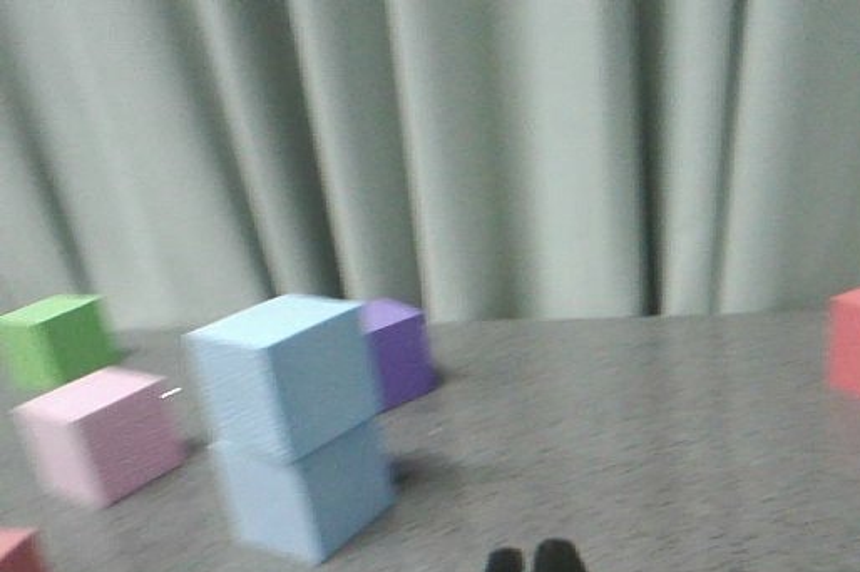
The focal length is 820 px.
Estimate the distance between the camera and the blue block seen at (285, 368). I need it in cm. Round it.
38 cm
How wide should I open the fingers to get around the blue block seen at (285, 368)? I need it in cm. Round it.
8 cm
